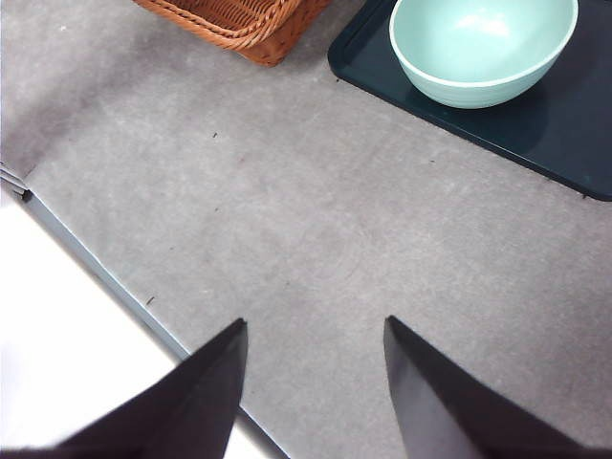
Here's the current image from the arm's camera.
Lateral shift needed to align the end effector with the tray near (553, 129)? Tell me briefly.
Roughly 0.170 m to the right.
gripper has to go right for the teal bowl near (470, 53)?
yes
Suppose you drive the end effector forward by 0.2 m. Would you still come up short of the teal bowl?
yes
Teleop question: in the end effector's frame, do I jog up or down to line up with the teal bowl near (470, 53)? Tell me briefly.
It's up in the gripper's frame.
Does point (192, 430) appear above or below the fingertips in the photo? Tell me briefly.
Point (192, 430) appears below the fingertips in the photo.
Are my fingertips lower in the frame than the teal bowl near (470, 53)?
Yes.
